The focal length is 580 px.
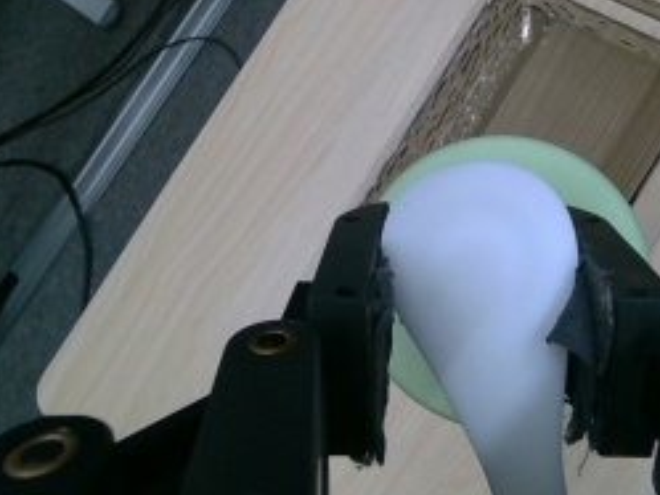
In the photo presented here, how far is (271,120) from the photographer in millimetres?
514

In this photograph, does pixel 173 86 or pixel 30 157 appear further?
pixel 30 157

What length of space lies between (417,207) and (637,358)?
0.04 metres

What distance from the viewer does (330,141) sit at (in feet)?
1.62

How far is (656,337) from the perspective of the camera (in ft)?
0.24

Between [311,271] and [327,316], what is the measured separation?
1.345ft

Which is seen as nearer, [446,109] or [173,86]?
[446,109]

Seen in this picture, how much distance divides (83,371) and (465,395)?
0.53 metres

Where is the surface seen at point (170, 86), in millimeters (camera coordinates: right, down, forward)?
(-343, -355, 1302)

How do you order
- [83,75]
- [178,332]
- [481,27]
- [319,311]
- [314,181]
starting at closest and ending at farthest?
1. [319,311]
2. [481,27]
3. [314,181]
4. [178,332]
5. [83,75]

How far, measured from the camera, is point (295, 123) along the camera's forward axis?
1.659ft

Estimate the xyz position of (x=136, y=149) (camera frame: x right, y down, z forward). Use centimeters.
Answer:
(-41.8, -21.7, 132.3)

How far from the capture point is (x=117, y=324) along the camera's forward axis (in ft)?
1.81

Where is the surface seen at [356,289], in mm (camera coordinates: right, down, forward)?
(4, 6, 81)

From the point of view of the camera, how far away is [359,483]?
0.46 m

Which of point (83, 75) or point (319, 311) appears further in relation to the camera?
point (83, 75)

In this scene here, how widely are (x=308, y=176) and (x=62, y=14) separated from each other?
1.21 m

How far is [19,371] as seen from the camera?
1383 mm

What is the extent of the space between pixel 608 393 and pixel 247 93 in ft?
1.60

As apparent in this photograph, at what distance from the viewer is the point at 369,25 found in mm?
489

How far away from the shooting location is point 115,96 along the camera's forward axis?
1.35 m

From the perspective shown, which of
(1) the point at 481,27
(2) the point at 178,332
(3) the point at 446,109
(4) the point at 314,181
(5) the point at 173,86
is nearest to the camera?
(1) the point at 481,27

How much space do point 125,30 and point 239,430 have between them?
1.46 metres
